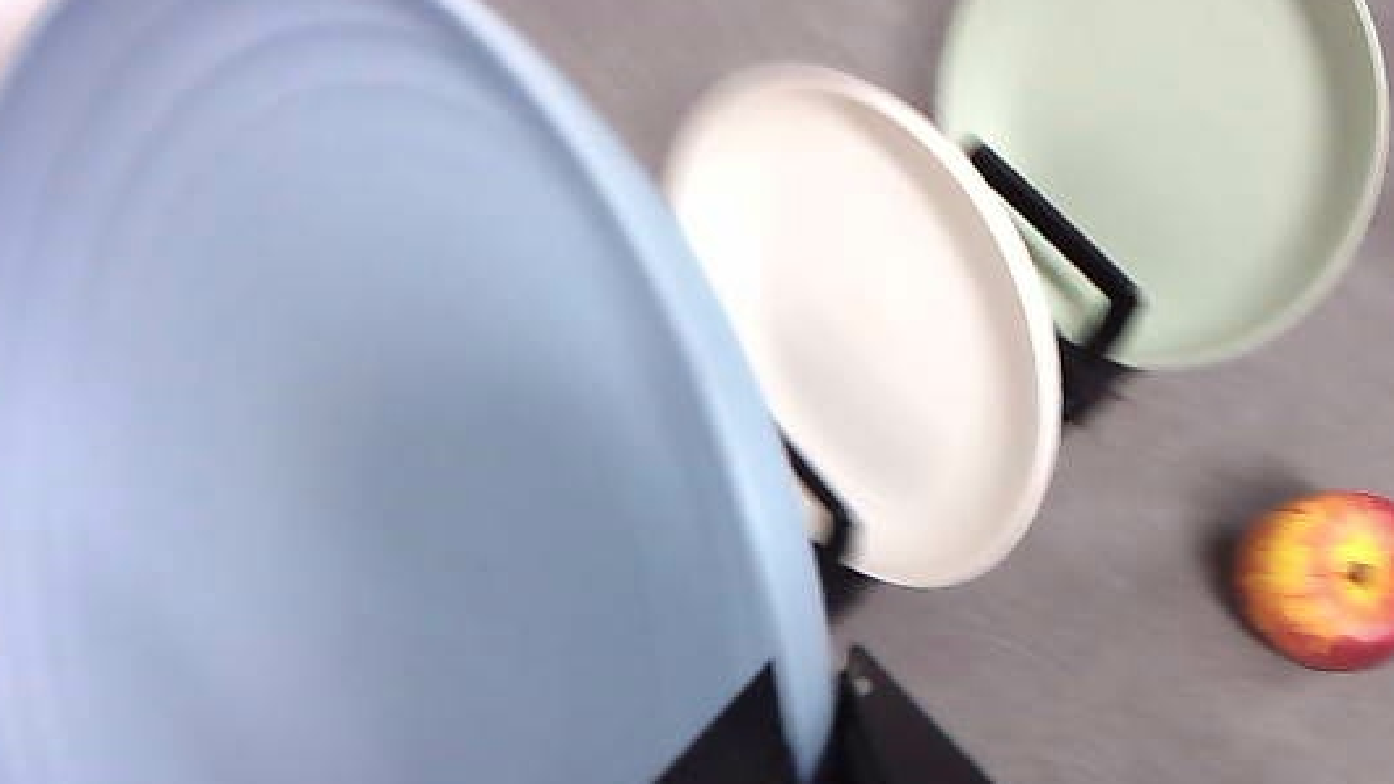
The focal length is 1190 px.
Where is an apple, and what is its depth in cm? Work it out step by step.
Position in the image: (1337, 578)
Endpoints: (1340, 491), (1340, 669)
Span in the image = 669 − 491 = 178 px
Real span ≈ 7.1 cm
Distance = focal length × real span / span in the image = 1190 × 7.1 / 178 = 47.5 cm
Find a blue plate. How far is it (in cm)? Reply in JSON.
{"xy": [360, 473], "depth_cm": 17.7}
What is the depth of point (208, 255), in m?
0.183
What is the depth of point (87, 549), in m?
0.209
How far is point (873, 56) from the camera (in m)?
0.642
